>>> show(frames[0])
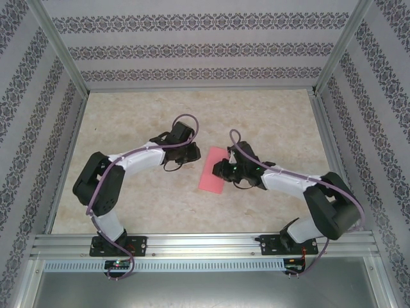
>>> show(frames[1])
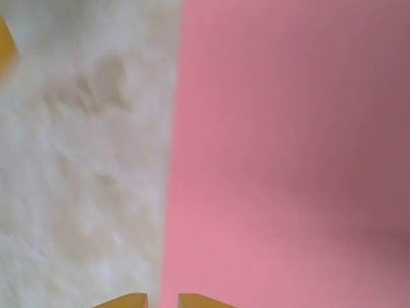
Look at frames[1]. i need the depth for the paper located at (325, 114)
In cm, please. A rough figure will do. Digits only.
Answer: 13
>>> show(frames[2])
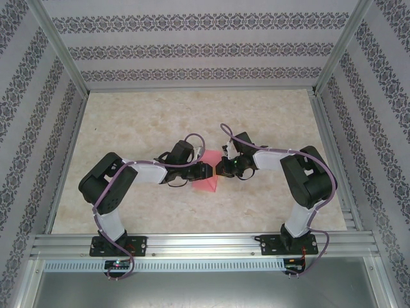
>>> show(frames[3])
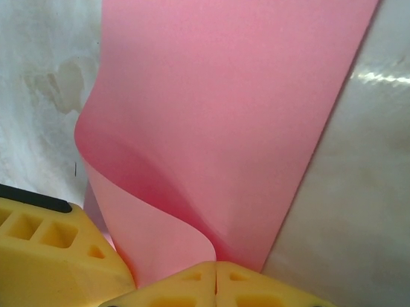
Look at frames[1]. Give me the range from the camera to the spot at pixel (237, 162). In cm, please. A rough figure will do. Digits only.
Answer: 15
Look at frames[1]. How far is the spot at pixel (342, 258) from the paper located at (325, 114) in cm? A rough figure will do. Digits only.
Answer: 4
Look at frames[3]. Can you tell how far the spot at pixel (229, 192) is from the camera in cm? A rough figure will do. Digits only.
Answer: 9
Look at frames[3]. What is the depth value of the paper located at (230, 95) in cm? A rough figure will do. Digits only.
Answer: 8
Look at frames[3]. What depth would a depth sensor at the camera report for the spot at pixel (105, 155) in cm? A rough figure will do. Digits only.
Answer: 13
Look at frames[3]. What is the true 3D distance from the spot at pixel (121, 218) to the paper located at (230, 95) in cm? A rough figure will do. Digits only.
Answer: 7
